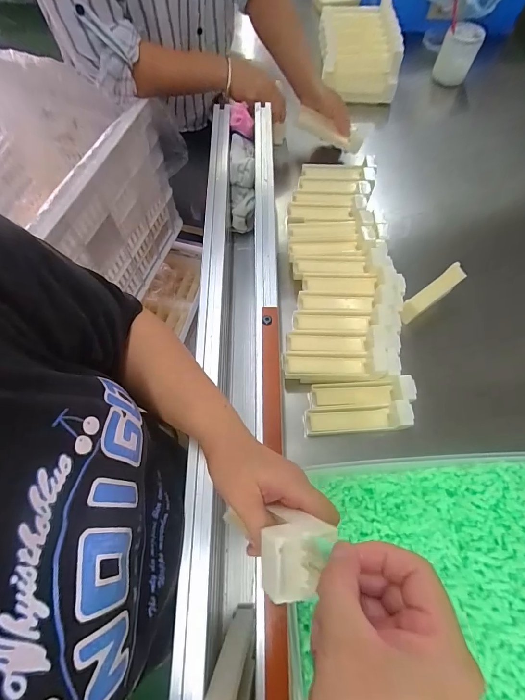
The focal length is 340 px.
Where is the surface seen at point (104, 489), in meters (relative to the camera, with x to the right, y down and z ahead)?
(-0.106, 0.093, 0.229)

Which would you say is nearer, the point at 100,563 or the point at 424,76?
the point at 100,563

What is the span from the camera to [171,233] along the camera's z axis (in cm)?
85.2

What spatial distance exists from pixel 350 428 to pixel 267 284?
1.031 feet

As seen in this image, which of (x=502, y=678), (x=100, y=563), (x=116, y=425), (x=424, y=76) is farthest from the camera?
(x=424, y=76)

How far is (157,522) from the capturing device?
30.2 centimetres

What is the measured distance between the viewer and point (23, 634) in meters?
0.176

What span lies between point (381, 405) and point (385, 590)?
33.9 centimetres

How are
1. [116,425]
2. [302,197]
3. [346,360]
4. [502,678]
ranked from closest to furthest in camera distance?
[116,425] < [502,678] < [346,360] < [302,197]

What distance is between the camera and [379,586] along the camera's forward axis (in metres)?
0.184

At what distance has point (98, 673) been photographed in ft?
0.641

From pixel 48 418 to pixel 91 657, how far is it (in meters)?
0.138

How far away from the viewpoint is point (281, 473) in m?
0.249

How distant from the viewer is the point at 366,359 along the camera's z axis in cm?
50.6

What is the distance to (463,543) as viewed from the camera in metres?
0.392

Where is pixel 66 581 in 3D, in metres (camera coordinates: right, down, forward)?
(-0.114, 0.134, 0.199)

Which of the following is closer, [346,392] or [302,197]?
[346,392]

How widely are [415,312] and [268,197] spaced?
11.79 inches

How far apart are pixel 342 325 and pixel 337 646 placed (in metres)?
0.420

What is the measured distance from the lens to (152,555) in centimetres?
29.0

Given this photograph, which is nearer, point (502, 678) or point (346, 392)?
point (502, 678)

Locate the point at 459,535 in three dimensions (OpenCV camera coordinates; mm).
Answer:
(226, 213, 394)

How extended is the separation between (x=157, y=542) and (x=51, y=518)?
0.122 m
